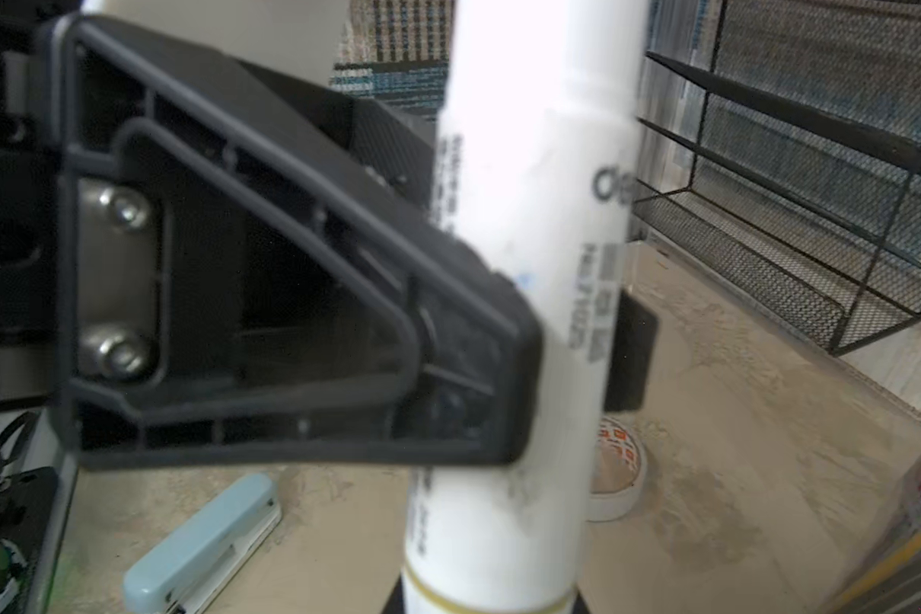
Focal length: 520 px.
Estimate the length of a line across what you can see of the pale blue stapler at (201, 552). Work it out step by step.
Real size ≈ 5.0 cm
Endpoints: (177, 528), (229, 580)
Apparent size = √((229 - 177)² + (580 - 528)²) = 74 px
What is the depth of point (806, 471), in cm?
43.8
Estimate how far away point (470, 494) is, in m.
0.06
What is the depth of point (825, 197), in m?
0.56
